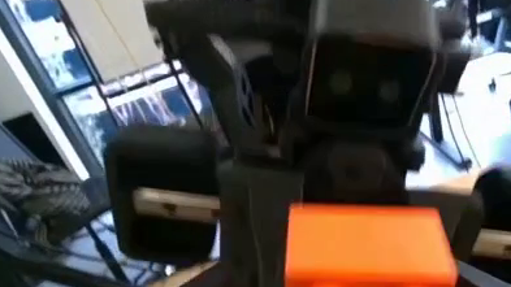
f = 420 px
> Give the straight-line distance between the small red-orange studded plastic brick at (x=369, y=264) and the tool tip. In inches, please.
About 1.2 in
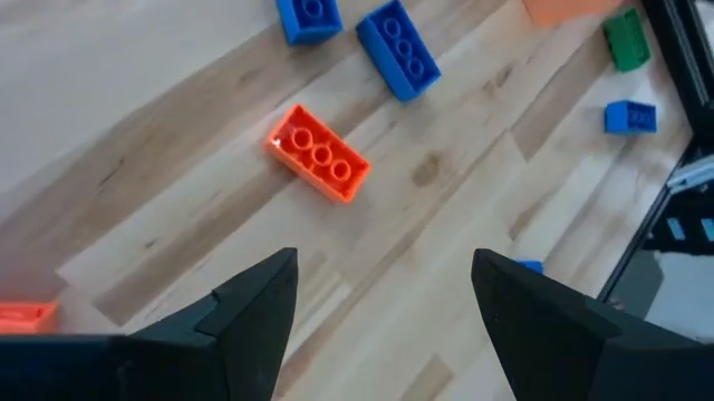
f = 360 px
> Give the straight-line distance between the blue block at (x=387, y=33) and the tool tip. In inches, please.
About 7.8 in
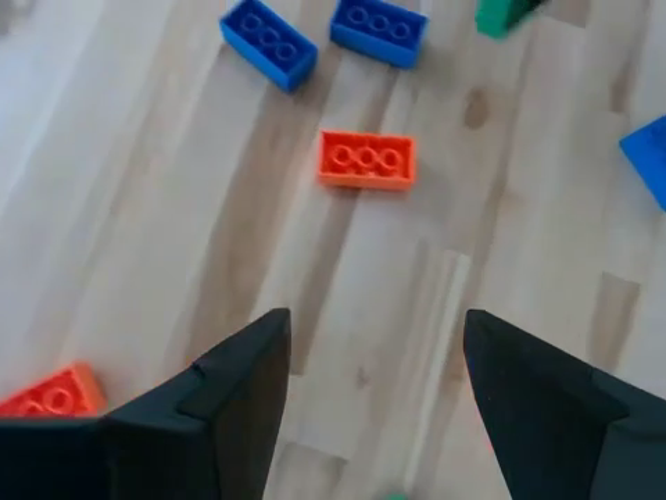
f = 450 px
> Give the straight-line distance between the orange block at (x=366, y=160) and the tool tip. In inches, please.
About 8.4 in
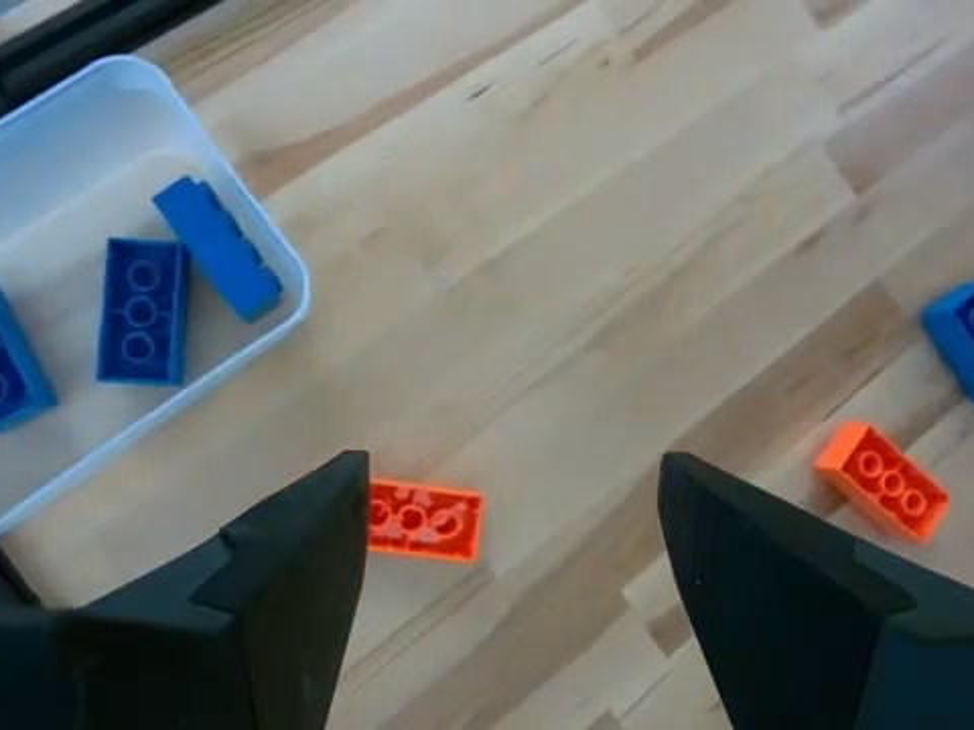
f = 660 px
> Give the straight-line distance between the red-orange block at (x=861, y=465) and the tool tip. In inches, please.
About 11.9 in
